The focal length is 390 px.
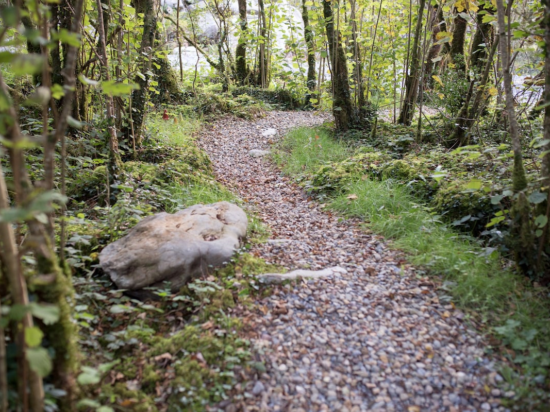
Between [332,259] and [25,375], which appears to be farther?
[332,259]

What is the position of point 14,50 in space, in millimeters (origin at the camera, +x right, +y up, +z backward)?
(-4713, 2817, -6861)

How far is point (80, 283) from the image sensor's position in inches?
104

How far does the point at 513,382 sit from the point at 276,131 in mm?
6906

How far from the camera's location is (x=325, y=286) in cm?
303

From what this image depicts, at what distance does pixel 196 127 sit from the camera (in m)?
7.79

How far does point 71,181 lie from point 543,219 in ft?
14.4

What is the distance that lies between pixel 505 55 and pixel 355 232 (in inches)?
78.1

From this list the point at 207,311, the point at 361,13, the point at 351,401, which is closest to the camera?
the point at 351,401

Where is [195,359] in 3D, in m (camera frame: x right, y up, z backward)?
(-0.46, -0.89, -2.23)

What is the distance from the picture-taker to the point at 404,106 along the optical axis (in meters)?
7.21

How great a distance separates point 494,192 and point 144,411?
11.4 ft

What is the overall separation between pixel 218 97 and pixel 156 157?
4594mm

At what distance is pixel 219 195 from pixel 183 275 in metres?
1.95

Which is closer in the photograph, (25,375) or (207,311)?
(25,375)

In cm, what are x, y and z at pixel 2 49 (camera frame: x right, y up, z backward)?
(-671, 386, -933)

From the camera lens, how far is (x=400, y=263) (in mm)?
3392

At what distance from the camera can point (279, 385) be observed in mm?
2165

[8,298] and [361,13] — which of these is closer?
[8,298]

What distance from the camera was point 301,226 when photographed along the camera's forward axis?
4266 mm

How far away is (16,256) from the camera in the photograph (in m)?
1.43

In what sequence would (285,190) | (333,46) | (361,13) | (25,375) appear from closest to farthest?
(25,375), (285,190), (333,46), (361,13)

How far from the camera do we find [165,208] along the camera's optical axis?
13.6 feet
